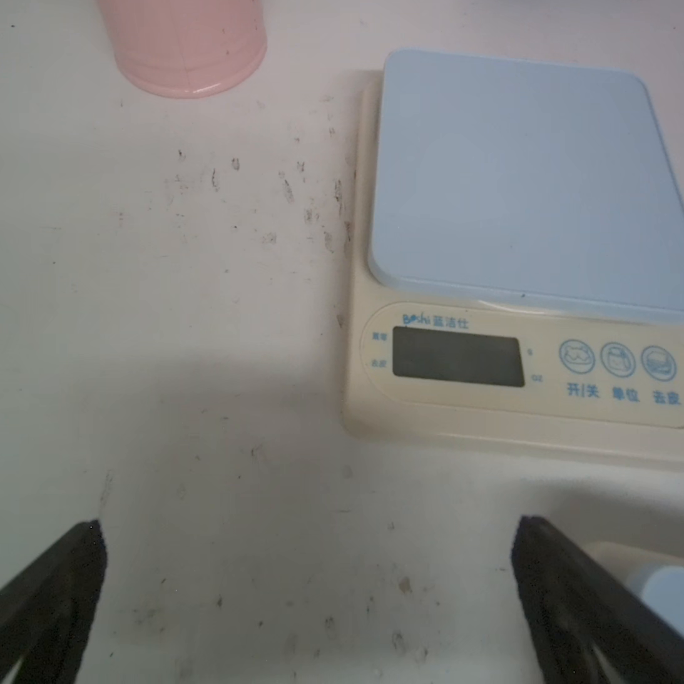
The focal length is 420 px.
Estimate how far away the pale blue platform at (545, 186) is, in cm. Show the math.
Real size ≈ 12.5 cm
Edge pixels: (377, 169), (682, 201)
Size in the image = √((682 − 377)² + (201 − 169)²) = 307 px
Distance from the camera = focal length × real size / size in the image = 420 × 12.5 / 307 = 17.1 cm
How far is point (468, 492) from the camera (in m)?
0.155
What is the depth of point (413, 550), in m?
0.147
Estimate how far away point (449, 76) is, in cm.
20.1
